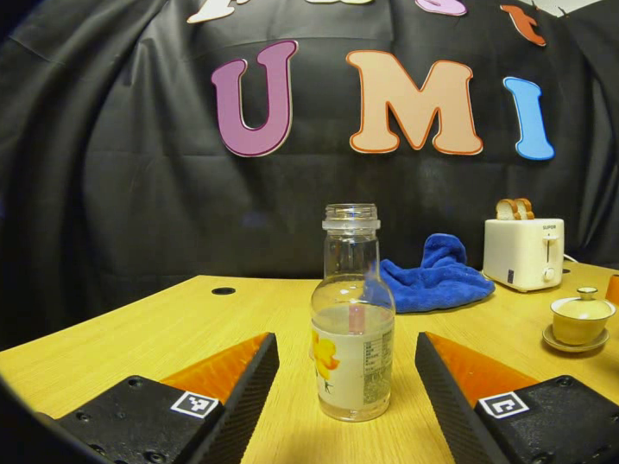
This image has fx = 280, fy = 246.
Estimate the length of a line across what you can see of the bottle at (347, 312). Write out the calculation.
Physical size: about 5.2 cm
Edge pixels: (311, 312), (394, 312)
Size in the image = 394 - 311 = 83 px
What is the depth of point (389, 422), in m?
0.160
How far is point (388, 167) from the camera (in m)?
0.621
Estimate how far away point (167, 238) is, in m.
0.612
